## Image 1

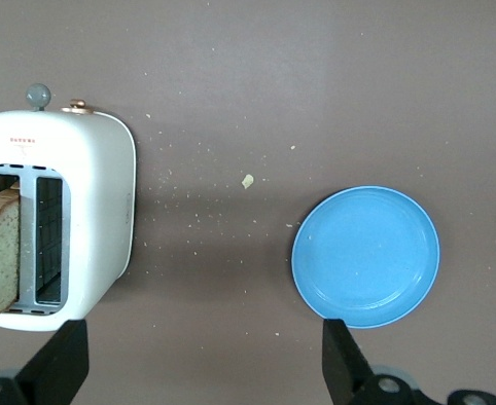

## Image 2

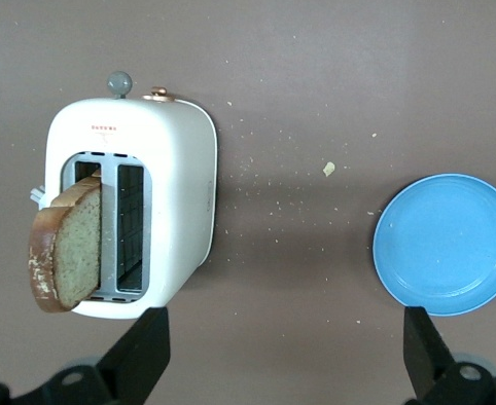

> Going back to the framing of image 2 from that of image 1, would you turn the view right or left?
left
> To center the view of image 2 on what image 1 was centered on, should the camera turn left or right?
right
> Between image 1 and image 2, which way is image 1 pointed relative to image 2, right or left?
right
